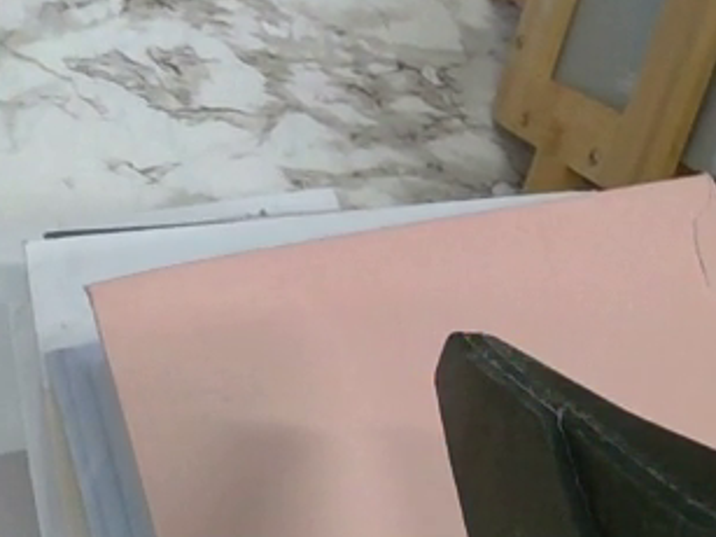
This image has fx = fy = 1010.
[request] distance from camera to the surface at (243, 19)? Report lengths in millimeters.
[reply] 516 mm.
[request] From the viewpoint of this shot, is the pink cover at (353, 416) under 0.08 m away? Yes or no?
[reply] No
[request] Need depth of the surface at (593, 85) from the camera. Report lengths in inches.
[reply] I'd say 18.9 in.
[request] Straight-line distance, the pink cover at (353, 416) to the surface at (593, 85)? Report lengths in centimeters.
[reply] My estimate is 32.3 cm.
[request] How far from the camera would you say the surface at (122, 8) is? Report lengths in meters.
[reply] About 0.491 m.
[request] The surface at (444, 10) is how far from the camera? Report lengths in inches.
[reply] That's 22.4 in.
